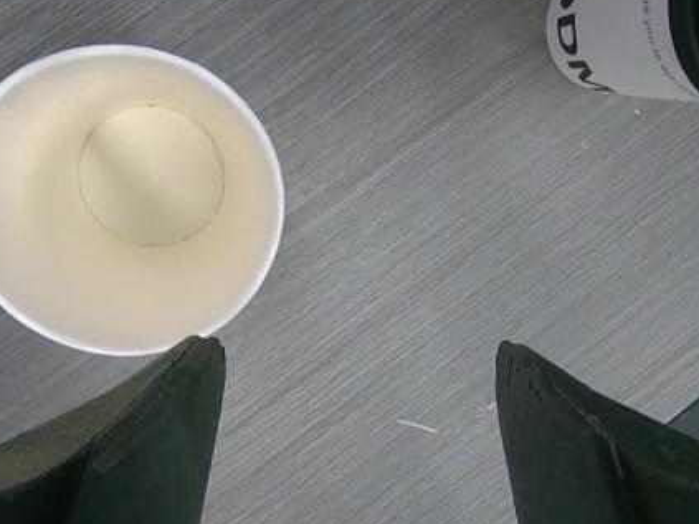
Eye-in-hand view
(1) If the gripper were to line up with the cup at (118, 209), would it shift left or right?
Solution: Should be left.
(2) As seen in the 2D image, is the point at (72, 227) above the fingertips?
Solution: Yes.
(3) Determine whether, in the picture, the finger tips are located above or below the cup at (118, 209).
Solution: In the picture, the finger tips are below the cup at (118, 209).
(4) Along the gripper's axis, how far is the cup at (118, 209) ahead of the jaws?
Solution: 119 mm more.
